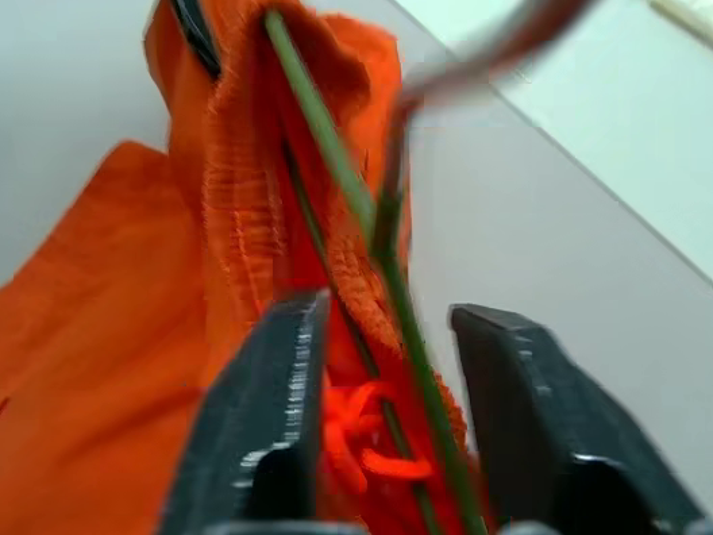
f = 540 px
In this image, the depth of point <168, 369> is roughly 9 in.
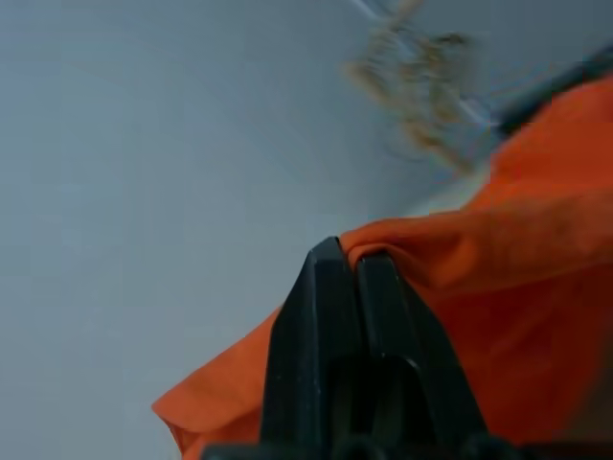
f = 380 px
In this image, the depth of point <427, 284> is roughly 3 in.
